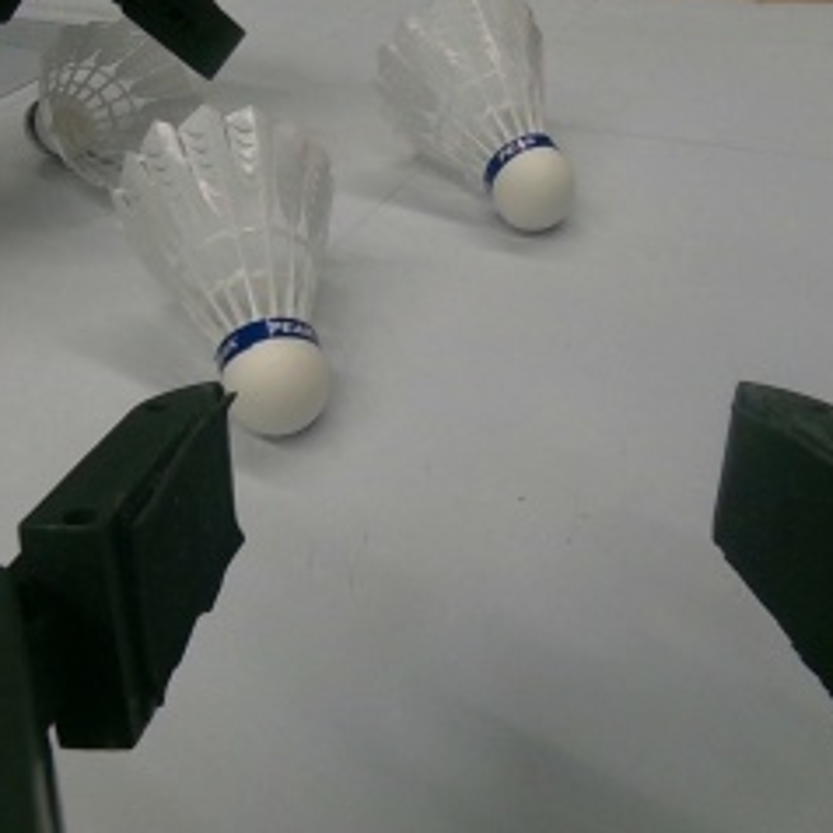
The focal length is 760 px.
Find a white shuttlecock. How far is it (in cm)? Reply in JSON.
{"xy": [460, 82], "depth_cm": 24.0}
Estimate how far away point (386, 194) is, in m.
0.274
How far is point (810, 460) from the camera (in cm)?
8.2
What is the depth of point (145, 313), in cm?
23.8
